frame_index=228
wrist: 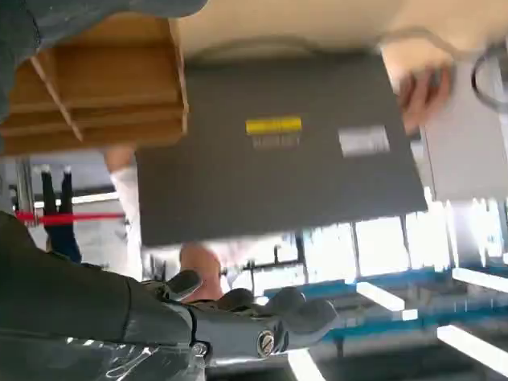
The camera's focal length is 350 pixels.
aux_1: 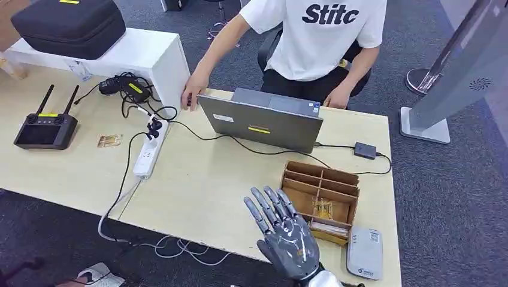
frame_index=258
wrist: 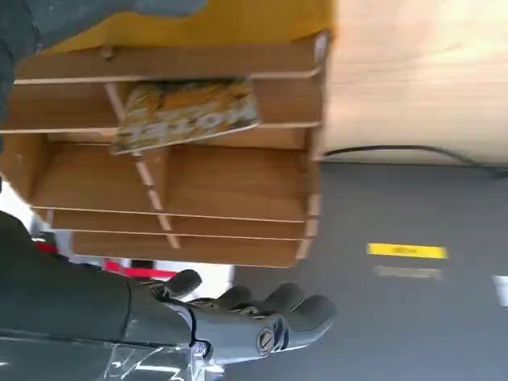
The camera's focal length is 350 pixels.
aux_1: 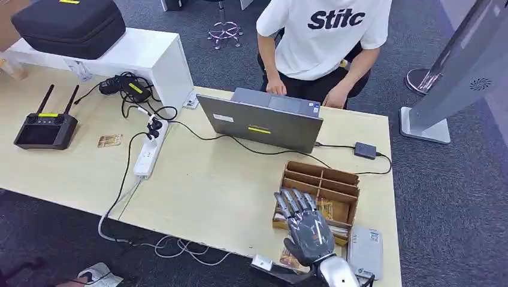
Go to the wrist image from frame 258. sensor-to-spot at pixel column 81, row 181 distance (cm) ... 25.3
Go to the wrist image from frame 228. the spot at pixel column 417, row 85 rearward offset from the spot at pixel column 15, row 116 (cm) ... 32.8
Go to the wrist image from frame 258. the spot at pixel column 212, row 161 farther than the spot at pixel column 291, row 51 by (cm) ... 8.3
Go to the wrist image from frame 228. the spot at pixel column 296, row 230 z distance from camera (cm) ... 42.1
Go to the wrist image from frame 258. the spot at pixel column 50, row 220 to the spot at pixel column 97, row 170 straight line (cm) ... 5.6
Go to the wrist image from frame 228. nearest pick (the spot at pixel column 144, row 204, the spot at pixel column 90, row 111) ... spot at pixel column 90, row 111
